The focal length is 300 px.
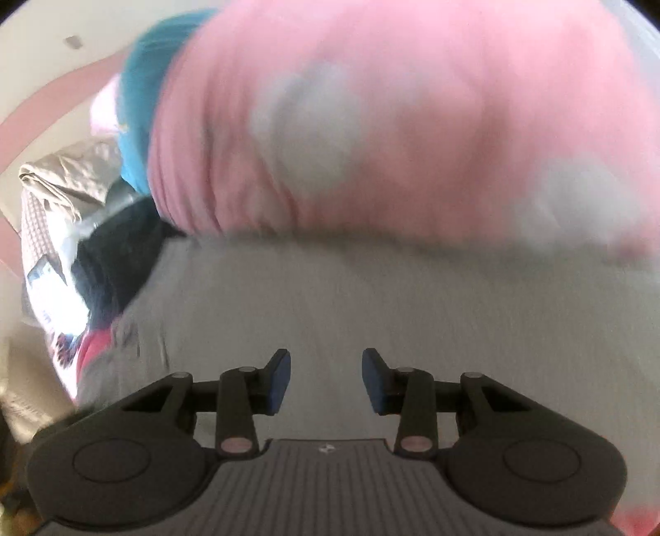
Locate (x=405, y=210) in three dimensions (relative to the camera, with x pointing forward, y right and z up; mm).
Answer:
(250, 63, 57)

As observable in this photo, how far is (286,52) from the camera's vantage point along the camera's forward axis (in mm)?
195

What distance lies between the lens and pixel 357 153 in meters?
0.224

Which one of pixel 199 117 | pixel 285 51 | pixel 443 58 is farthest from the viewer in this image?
pixel 199 117

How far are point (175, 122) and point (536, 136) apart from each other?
0.340 metres

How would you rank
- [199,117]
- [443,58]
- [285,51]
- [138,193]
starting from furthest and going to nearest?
[138,193]
[199,117]
[285,51]
[443,58]

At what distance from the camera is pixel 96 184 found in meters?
0.440

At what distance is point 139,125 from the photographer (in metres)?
0.297

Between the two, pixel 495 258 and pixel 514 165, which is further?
pixel 495 258

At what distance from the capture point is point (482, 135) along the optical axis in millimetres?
175

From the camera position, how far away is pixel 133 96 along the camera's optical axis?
0.860 ft

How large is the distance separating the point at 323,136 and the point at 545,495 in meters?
0.246

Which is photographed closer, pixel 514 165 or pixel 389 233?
pixel 514 165

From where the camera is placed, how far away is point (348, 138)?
0.714ft

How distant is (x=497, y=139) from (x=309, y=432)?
229 millimetres

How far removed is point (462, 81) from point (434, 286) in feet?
0.504

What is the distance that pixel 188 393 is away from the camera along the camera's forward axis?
7.7 centimetres

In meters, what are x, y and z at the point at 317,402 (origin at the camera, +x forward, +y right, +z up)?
(0.191, -0.008, -0.081)

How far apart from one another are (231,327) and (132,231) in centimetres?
26.5

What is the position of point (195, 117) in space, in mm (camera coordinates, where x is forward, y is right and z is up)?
(263, -136, 163)

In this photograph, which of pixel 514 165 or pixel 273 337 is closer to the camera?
pixel 514 165

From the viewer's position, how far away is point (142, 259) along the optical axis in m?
0.387

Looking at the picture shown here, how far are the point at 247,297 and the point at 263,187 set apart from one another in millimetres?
109
